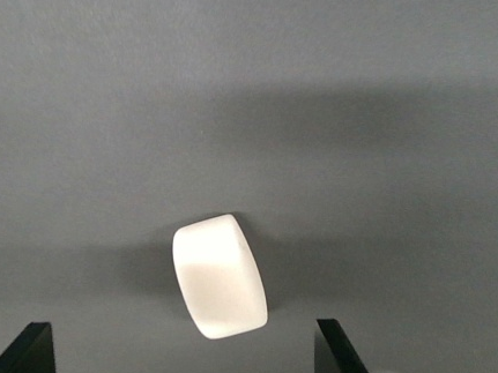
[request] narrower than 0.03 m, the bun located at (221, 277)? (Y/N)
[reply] N.
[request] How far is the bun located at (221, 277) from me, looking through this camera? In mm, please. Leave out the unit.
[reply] 221
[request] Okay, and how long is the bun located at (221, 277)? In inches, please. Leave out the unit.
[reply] 2.3
